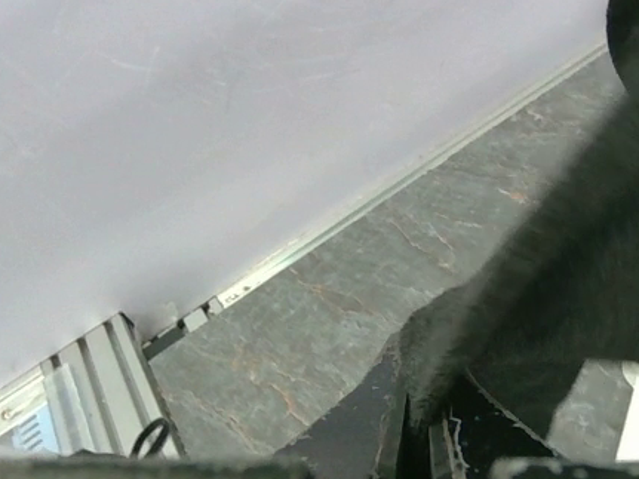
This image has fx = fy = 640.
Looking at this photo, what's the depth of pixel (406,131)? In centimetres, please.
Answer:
approximately 74.0cm
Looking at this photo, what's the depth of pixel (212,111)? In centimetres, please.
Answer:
approximately 63.4cm
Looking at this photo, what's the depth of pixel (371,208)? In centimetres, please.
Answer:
approximately 66.5cm
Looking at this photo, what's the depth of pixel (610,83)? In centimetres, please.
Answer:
approximately 65.9cm
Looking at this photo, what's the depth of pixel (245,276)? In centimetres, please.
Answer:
approximately 72.1cm
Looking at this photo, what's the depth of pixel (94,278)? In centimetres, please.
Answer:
approximately 66.9cm
